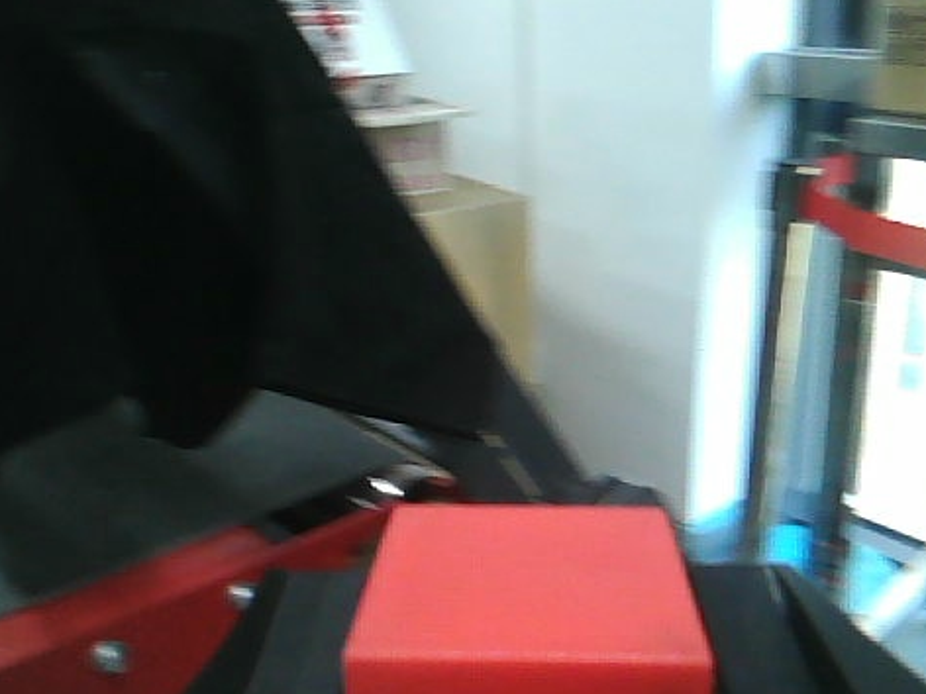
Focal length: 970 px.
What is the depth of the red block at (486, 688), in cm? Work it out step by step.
Real span ≈ 3.2 cm
Edge pixels: (346, 688), (711, 688)
Span in pixels = 711 − 346 = 365 px
Depth = focal length × real span ÷ span in pixels = 970 × 3.2 ÷ 365 = 8.5 cm
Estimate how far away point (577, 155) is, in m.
1.98
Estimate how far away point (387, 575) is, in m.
0.09
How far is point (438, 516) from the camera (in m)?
0.10
